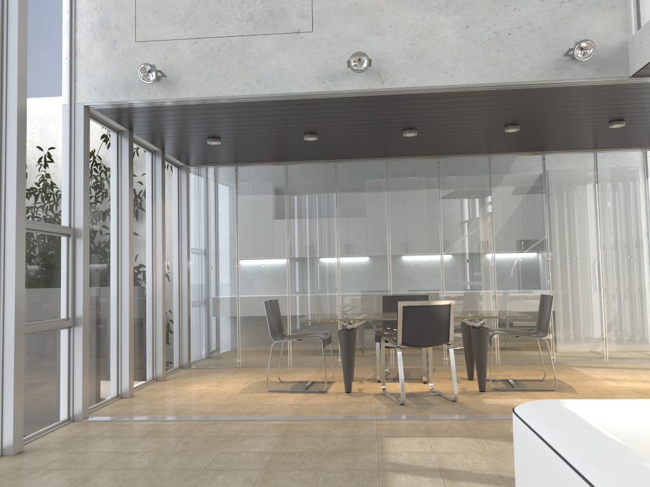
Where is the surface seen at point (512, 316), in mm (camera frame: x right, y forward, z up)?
(1802, 5406, -704)

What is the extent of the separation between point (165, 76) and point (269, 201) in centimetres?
292

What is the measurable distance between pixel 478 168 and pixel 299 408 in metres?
4.03

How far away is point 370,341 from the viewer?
7.27 meters

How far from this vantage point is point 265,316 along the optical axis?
7.39 m

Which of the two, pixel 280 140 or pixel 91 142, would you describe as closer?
pixel 91 142

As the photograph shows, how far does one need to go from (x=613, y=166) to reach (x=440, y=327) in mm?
3766

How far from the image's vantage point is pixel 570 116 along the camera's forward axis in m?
5.59

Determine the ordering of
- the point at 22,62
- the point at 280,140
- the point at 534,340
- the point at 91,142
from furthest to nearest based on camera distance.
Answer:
the point at 534,340 > the point at 280,140 > the point at 91,142 > the point at 22,62

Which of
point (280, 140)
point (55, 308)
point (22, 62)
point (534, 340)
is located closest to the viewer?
point (22, 62)

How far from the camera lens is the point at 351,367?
18.4 ft

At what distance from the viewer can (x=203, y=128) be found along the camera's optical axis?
572 centimetres

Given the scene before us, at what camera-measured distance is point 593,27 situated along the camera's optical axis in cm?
455

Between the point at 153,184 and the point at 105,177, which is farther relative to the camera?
the point at 153,184

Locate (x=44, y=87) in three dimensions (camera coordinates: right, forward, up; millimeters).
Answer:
(-2230, 4469, 1237)

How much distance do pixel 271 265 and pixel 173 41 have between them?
3.35 metres

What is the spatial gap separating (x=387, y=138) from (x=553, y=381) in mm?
3166

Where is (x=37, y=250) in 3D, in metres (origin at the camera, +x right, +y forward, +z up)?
(-2.21, 4.31, -0.06)

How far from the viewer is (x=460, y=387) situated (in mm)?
5758

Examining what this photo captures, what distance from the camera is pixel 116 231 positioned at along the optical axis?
5677 millimetres

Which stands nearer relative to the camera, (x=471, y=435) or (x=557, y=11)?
(x=471, y=435)

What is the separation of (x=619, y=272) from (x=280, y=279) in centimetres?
431

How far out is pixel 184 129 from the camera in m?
5.73
